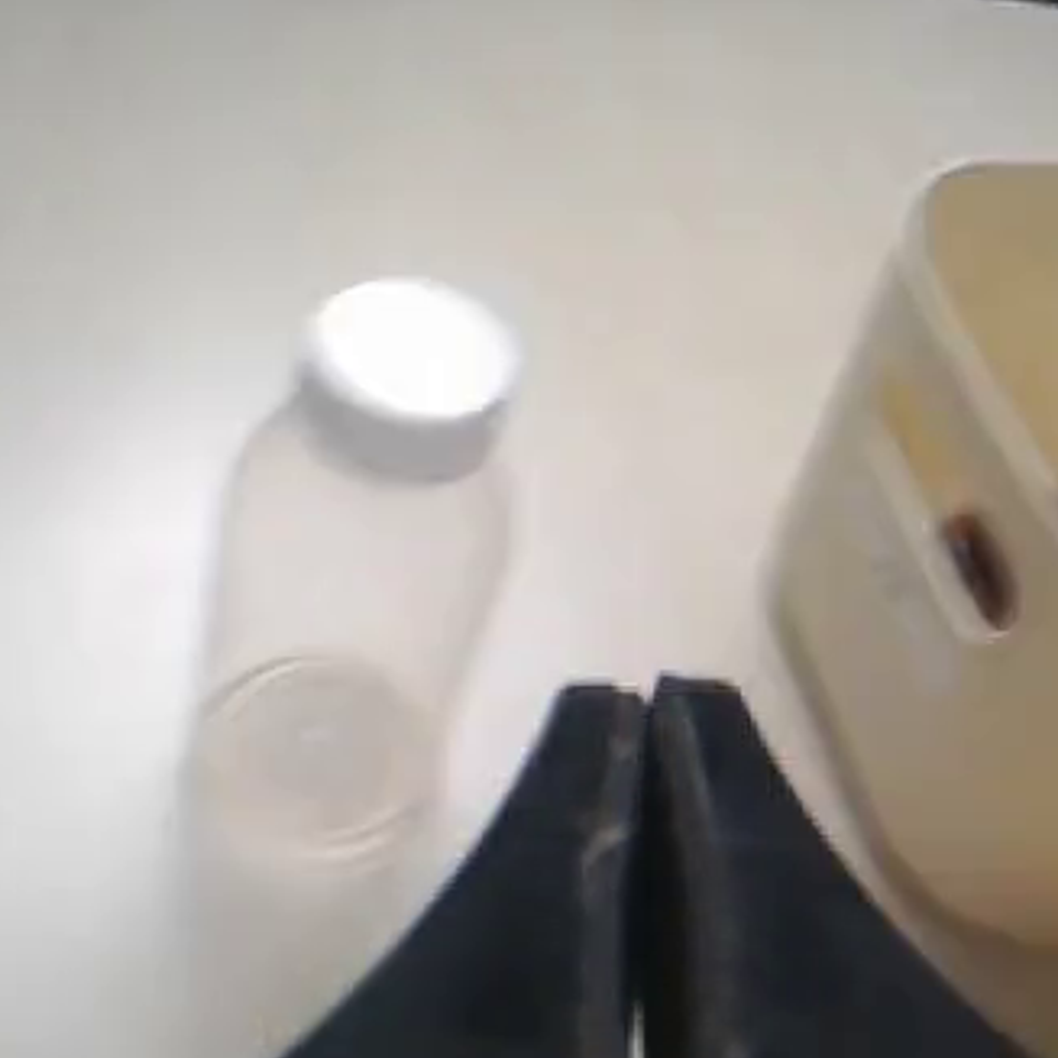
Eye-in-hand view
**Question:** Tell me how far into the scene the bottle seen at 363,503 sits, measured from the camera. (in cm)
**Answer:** About 30.4 cm.

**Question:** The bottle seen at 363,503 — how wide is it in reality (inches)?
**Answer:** 2.3 in

